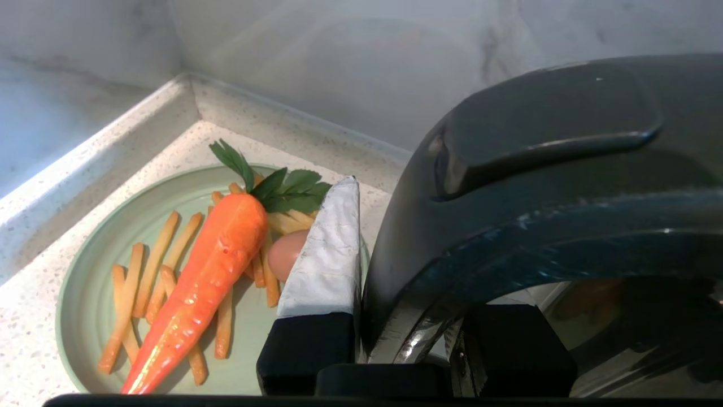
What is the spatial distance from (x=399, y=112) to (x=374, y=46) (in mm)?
59

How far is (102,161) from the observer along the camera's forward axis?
303 millimetres

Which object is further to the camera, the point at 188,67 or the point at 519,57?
the point at 188,67

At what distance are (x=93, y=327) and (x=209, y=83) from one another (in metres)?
0.247

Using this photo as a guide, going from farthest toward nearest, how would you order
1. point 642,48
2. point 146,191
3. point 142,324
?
point 146,191 → point 142,324 → point 642,48

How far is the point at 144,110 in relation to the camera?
33.5 cm

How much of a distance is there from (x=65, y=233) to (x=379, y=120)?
27.5cm

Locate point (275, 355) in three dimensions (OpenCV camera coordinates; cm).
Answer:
(-1.8, 3.0, 7.3)

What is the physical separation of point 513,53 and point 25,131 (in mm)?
343

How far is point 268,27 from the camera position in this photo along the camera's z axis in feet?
1.002

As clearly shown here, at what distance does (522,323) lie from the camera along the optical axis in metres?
0.081

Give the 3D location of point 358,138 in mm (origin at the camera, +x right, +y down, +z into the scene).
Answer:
(-4, -65, 342)

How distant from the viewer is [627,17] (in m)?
0.204

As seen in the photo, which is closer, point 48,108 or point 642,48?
point 642,48

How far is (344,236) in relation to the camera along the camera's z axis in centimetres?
10.6

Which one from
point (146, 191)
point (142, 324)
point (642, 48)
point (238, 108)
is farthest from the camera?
point (238, 108)

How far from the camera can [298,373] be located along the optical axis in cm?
7.0

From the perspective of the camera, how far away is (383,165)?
1.113ft

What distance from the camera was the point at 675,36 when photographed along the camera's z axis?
202mm

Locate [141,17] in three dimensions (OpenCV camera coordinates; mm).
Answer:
(-188, -162, 308)

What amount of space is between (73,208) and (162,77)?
0.146m

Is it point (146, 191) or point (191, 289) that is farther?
point (146, 191)

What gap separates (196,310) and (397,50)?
22.8 centimetres
